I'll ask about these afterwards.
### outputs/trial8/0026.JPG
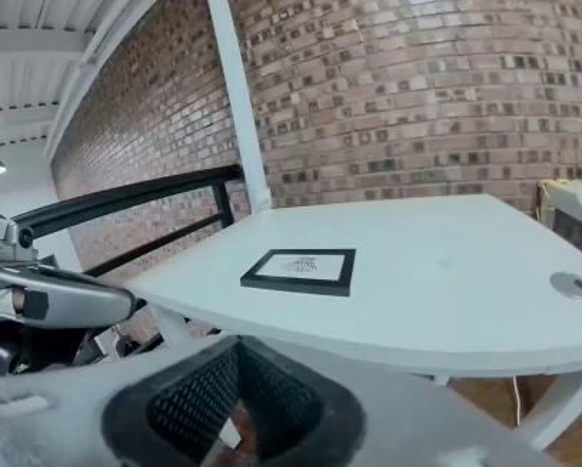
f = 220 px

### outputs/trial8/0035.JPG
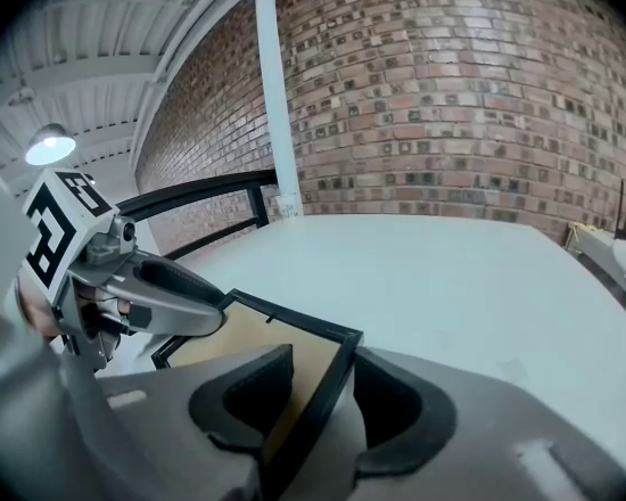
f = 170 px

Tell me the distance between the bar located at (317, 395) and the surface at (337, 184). approx. 802 mm
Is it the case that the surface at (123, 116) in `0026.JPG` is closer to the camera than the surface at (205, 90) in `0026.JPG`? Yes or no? no
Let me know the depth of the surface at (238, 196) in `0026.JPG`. approx. 1184 mm
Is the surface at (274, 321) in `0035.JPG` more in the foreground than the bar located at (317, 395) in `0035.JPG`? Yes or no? no
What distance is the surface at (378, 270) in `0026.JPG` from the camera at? approx. 318 mm
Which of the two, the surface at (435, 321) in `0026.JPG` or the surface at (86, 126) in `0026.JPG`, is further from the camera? the surface at (86, 126) in `0026.JPG`
